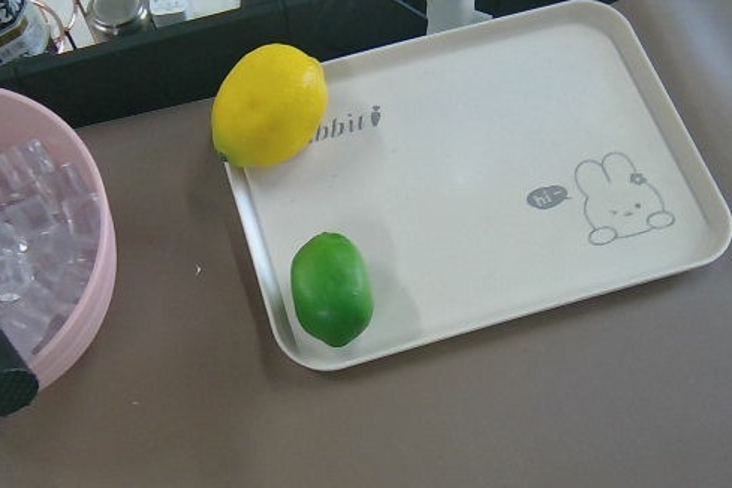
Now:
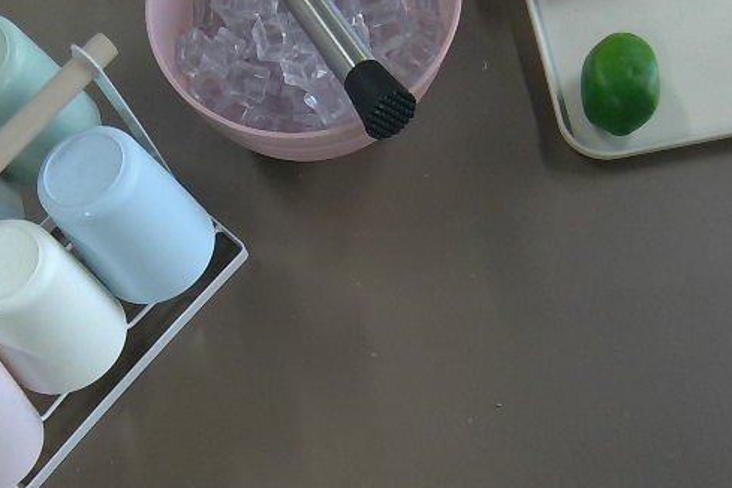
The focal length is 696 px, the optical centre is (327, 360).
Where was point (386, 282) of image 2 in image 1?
out of view
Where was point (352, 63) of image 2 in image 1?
out of view
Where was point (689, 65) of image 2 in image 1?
[417, 252]
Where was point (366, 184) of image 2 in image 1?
[66, 420]
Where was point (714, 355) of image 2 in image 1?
out of view
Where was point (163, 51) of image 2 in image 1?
out of view
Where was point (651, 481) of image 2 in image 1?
out of view
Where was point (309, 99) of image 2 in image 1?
out of view
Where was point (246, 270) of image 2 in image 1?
out of view
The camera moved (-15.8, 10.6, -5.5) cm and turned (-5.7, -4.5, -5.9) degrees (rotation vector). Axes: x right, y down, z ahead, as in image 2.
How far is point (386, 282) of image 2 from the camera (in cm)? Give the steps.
Match in image 1: out of view, so can't triangulate
Depth by eye ≈ 49.1 cm
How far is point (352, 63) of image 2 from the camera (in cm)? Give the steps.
Match in image 1: out of view, so can't triangulate
Depth by eye ≈ 39.8 cm
